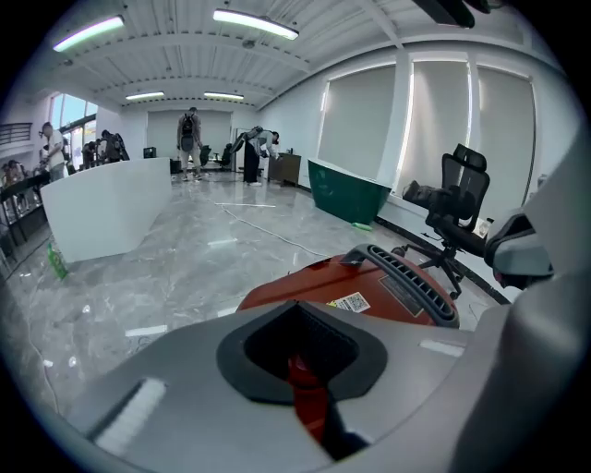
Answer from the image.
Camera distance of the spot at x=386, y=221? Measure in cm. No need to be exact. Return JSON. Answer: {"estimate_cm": 169}
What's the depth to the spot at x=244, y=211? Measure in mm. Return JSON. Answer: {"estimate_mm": 1460}
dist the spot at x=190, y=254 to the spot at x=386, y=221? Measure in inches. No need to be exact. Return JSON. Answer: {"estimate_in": 84}
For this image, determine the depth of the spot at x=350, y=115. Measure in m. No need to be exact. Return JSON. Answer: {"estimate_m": 1.94}
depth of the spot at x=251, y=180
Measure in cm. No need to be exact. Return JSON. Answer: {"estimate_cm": 274}
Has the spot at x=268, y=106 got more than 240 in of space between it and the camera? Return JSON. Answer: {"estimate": false}
